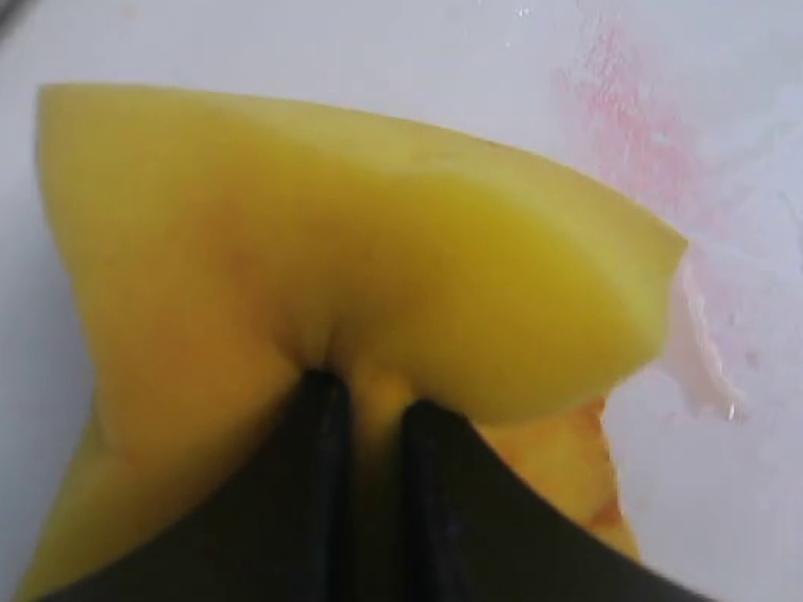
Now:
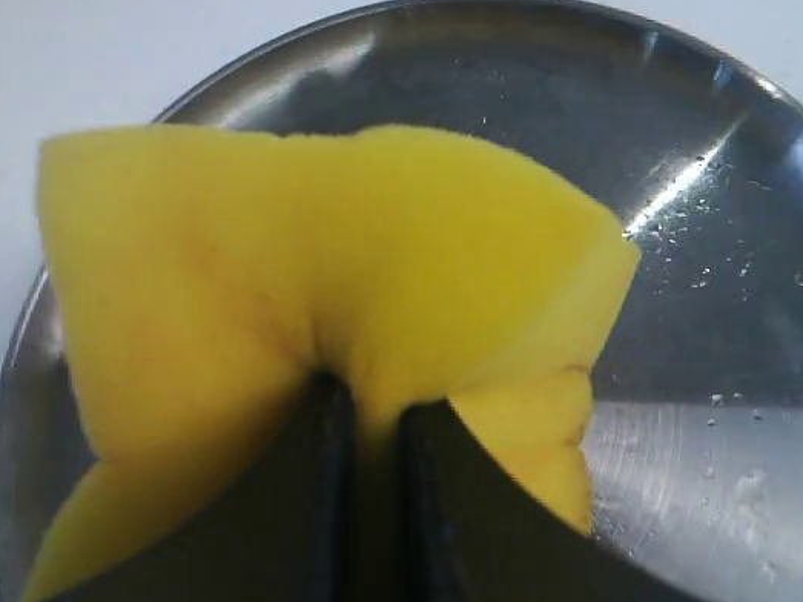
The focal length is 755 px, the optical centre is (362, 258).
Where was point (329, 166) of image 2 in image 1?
moved
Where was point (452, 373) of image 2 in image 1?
moved
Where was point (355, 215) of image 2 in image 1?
moved
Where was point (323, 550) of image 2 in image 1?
on the gripper
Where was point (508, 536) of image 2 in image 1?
on the gripper
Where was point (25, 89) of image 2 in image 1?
out of view
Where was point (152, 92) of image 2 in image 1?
out of view
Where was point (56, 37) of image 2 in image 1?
out of view
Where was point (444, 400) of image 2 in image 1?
on the gripper
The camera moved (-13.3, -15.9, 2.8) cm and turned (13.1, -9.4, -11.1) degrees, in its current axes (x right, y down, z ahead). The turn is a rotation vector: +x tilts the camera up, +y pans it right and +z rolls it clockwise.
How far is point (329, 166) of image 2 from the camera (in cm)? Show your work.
In image 1: it moved, so can't triangulate
Depth ≈ 11.3 cm
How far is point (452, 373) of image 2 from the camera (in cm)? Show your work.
In image 1: it moved, so can't triangulate
Depth ≈ 10.7 cm
